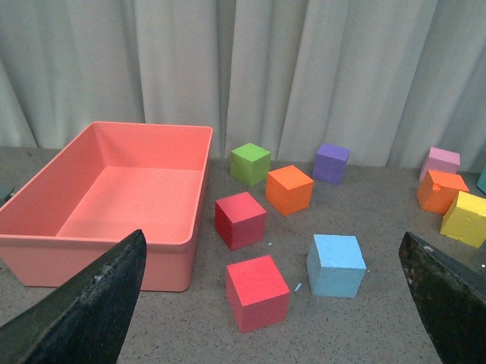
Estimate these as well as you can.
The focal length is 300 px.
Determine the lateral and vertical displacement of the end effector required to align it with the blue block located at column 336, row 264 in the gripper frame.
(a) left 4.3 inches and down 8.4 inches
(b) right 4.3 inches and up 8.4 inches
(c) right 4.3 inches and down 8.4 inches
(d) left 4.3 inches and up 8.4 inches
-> c
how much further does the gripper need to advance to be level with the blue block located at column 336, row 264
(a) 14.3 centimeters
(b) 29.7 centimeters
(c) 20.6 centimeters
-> c
